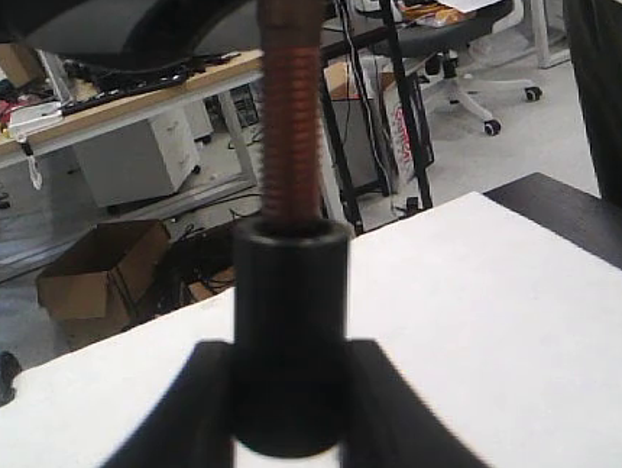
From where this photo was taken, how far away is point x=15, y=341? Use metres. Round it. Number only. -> 2.34
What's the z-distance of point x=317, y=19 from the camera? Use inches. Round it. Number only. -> 4
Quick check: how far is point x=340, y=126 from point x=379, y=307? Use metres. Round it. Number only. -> 1.86
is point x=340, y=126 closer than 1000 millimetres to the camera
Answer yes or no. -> no
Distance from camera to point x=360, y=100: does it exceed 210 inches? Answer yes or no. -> no
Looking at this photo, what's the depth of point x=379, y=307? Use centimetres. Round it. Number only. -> 62
